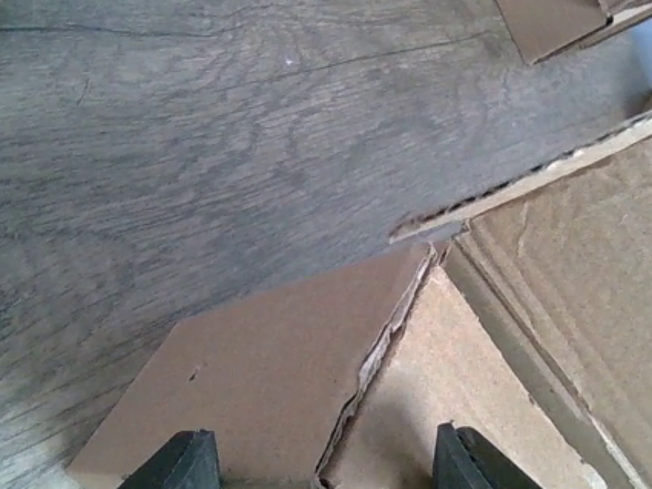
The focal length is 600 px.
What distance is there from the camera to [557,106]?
0.382 meters

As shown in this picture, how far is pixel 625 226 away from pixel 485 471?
5.4 centimetres

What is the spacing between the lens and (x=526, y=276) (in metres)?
0.113

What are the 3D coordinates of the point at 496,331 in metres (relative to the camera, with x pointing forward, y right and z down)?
(0.119, 0.034, 0.017)

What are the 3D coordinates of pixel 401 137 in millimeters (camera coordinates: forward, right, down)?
(265, 33, -47)

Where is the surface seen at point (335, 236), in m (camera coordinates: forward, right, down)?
(0.223, 0.003, -0.003)

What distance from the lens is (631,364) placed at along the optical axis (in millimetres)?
119

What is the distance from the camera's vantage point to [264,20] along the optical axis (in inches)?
8.90

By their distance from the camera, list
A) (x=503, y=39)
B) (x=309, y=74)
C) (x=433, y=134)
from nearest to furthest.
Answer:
(x=309, y=74) → (x=433, y=134) → (x=503, y=39)

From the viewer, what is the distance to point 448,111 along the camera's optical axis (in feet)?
0.972

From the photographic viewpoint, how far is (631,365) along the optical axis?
11.9 cm

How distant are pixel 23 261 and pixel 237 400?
7.3 centimetres

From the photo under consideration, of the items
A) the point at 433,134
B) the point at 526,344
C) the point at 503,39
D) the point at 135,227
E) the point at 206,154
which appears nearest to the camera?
the point at 526,344

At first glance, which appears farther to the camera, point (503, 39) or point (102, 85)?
point (503, 39)

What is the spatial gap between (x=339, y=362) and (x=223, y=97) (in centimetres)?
13.1

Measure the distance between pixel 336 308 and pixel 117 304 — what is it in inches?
2.91

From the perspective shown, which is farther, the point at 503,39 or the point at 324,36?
the point at 503,39

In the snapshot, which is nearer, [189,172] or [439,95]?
[189,172]

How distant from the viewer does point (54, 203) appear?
0.517ft

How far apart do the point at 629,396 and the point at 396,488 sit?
0.062 metres

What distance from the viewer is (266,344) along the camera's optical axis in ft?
0.410

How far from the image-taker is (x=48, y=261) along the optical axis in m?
0.153
